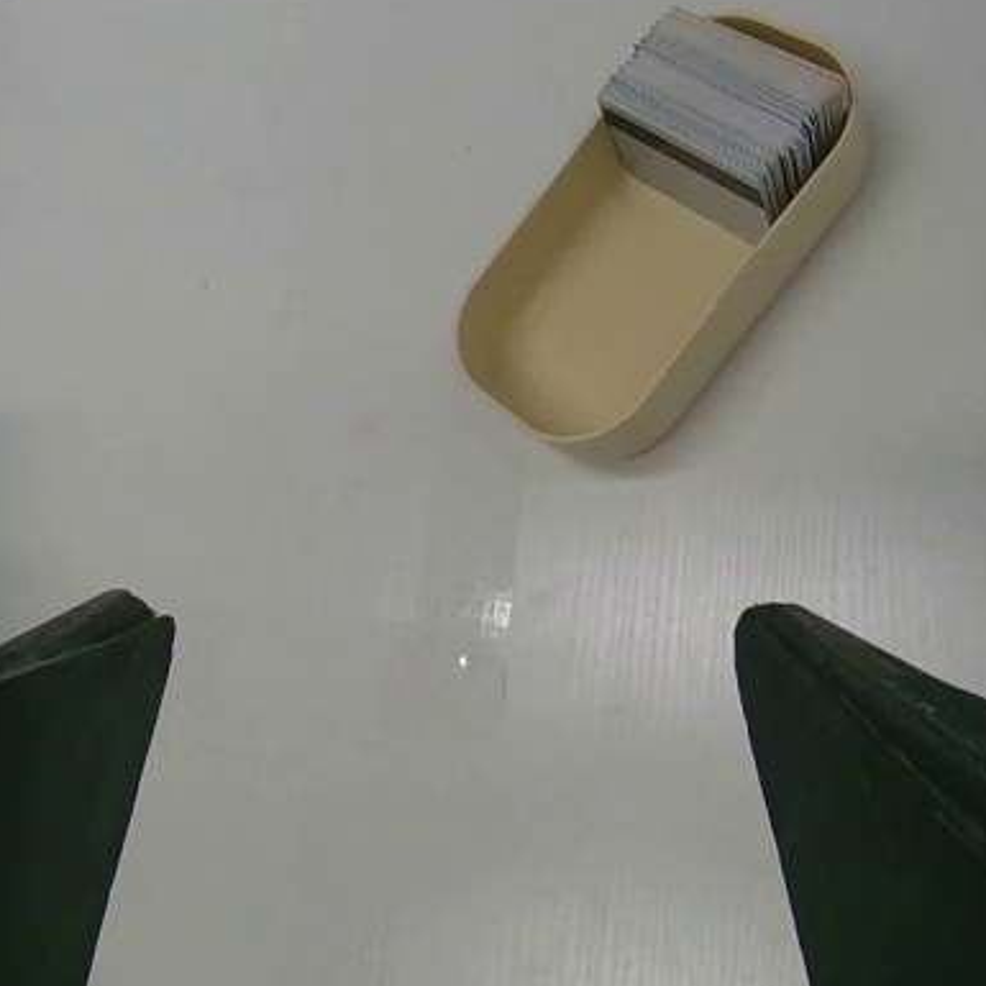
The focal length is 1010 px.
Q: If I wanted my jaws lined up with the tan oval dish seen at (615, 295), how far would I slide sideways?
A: right 0.068 m
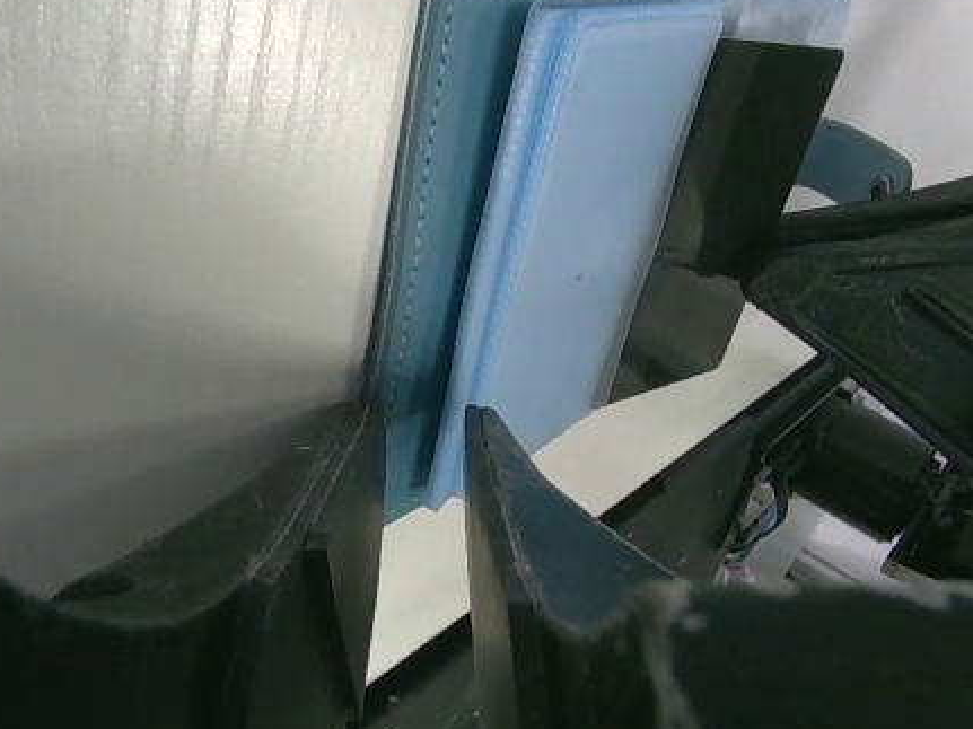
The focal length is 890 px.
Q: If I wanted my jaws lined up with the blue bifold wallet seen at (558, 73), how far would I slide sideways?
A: right 0.021 m
